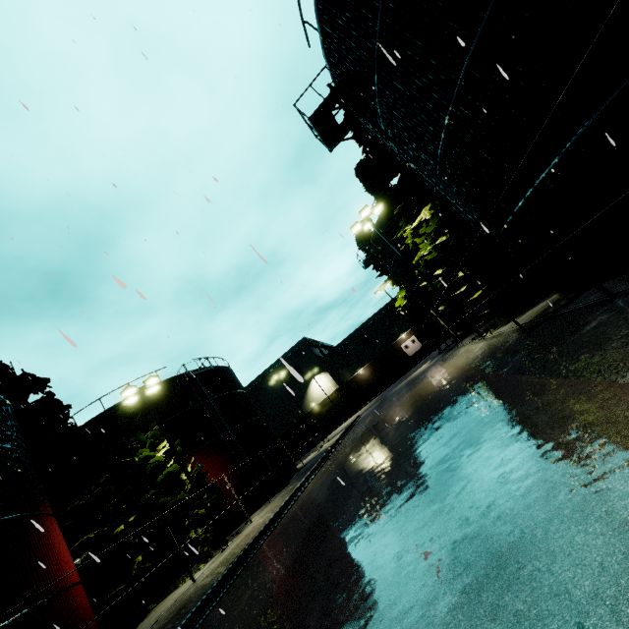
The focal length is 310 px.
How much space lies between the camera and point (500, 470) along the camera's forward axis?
3943 millimetres

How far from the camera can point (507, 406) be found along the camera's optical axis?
5.74 meters

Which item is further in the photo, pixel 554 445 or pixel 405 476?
pixel 405 476

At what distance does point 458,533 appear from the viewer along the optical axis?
135 inches

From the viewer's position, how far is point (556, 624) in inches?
75.0

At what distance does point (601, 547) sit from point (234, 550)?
50.4ft

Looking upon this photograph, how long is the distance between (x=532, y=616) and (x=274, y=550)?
8.46 m

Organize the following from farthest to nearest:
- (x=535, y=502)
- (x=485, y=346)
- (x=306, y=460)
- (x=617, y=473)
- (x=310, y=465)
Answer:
1. (x=306, y=460)
2. (x=310, y=465)
3. (x=485, y=346)
4. (x=535, y=502)
5. (x=617, y=473)

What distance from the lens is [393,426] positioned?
13.2 metres

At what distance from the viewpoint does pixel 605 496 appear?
2469 mm

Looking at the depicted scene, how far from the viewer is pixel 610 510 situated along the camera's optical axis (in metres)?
2.33

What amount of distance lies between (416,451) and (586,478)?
4.93 meters

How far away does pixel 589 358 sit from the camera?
479 centimetres

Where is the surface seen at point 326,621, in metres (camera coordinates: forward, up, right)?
(3.73, -3.64, 0.15)

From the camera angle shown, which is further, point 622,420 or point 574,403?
point 574,403

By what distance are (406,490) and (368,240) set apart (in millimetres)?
36041

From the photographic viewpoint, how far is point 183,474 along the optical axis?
63.0 ft

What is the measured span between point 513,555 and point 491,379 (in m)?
6.42

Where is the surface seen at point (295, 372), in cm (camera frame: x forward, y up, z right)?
(174, -32, -11)

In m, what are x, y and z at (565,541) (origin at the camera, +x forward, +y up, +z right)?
(2.38, -1.71, 1.90)

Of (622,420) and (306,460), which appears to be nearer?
(622,420)

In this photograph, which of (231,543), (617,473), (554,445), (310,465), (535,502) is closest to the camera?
(617,473)

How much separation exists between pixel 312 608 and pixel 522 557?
3172mm
